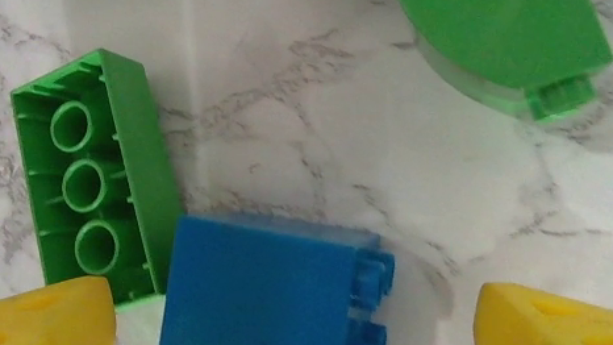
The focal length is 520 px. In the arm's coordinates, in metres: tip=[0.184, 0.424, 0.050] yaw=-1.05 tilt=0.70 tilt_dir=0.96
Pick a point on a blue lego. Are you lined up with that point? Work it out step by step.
Blue lego: pixel (266, 308)
Going straight down, the gripper lands at: (304, 303)
Offset right in the picture ≈ -0.008 m
Offset up in the picture ≈ -0.002 m
Picture right, in the arm's axes = (cos(yaw), sin(yaw)) = (cos(-1.05), sin(-1.05)) = (0.498, -0.867)
Picture up, in the arm's axes = (-sin(yaw), cos(yaw)) = (0.867, 0.498)
Move = offset right · picture right + offset up · picture up = -0.008 · (0.498, -0.867) + (-0.002) · (0.867, 0.498) = (-0.006, 0.006) m
Goal = tip + move = (0.184, 0.424) + (-0.006, 0.006) = (0.178, 0.430) m
Distance to move = √((-0.006)² + 0.006²) = 0.008 m
Lined up (within 0.02 m)? 0.008 < 0.02, so yes
